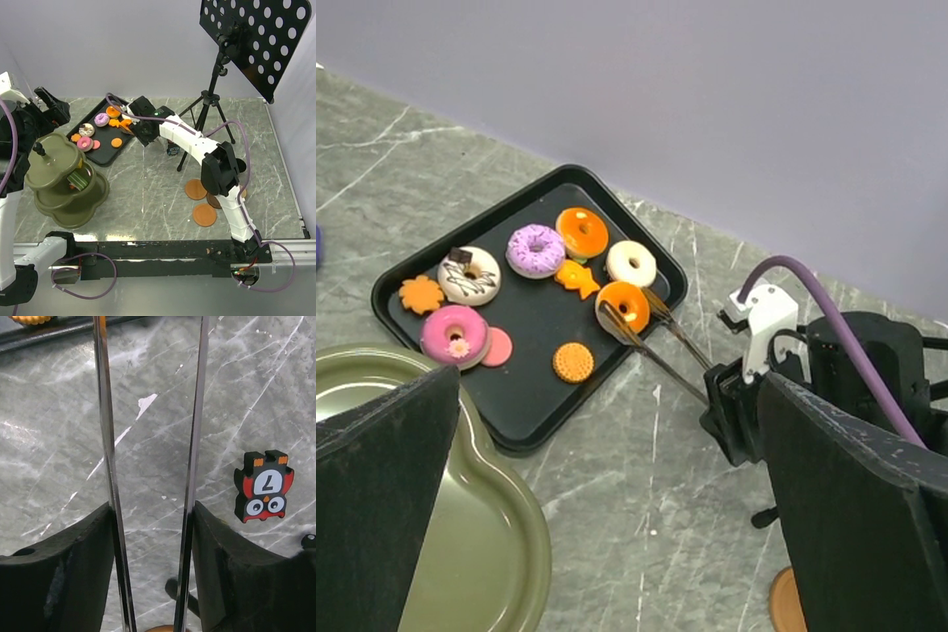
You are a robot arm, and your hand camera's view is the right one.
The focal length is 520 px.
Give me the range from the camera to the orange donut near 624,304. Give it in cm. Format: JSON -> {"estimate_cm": 63.7}
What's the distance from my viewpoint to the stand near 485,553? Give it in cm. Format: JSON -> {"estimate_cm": 25.6}
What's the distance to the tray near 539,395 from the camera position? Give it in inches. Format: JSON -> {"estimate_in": 22.6}
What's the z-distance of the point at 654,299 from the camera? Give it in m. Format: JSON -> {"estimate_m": 0.677}
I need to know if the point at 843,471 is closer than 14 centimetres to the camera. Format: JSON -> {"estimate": true}
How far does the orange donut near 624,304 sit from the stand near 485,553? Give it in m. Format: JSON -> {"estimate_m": 0.409}
